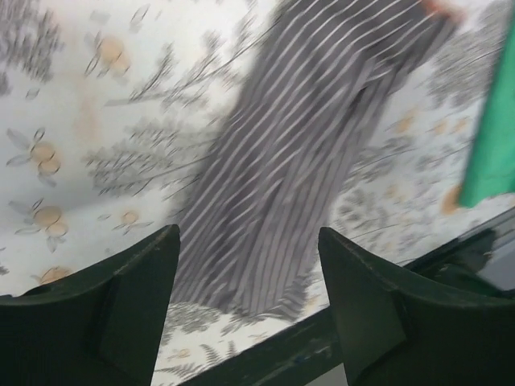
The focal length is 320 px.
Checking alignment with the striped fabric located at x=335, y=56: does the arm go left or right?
Right.
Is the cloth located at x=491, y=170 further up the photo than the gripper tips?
Yes.
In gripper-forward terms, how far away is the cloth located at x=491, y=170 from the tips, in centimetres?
14.2 cm.
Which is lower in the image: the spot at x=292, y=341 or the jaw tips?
The spot at x=292, y=341.
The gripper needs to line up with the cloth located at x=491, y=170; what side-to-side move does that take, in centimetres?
Right by 24.5 cm.
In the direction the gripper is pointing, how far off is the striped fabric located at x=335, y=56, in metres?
0.087 m.
